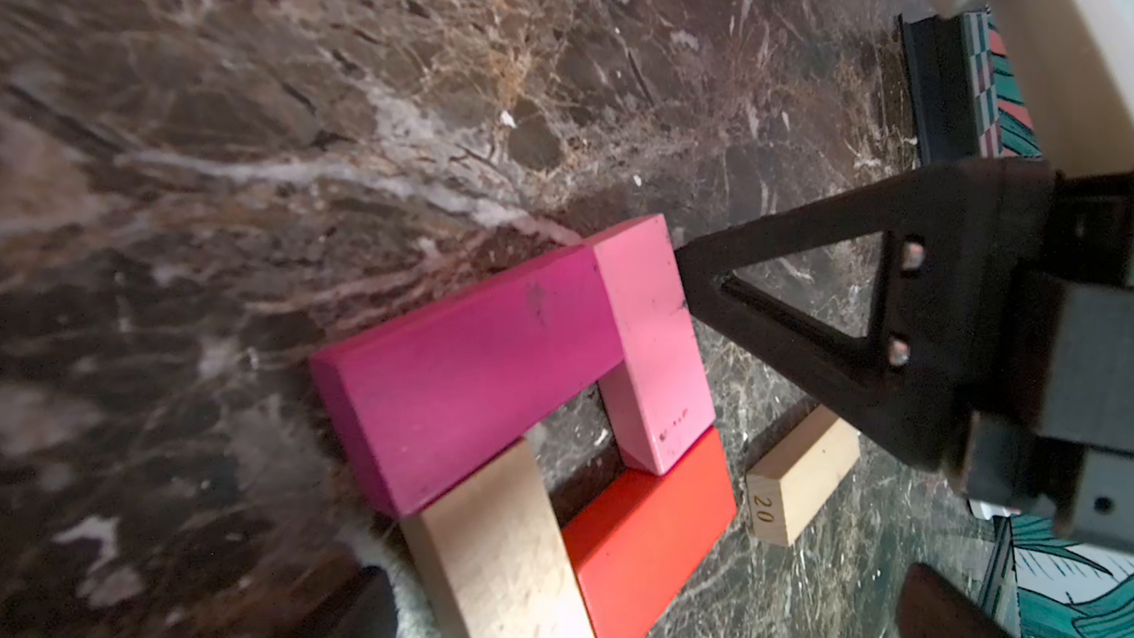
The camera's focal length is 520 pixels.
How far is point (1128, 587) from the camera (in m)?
0.539
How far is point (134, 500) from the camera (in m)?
0.075
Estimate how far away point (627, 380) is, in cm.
13.3
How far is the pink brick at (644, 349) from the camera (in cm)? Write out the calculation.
Real size ≈ 6.2 cm
Opposite edges: (612, 228), (675, 463)
Apparent size = √((675 - 612)² + (463 - 228)²) = 243 px
Depth = focal length · real size / apparent size = 520 · 6.2 / 243 = 13.3 cm
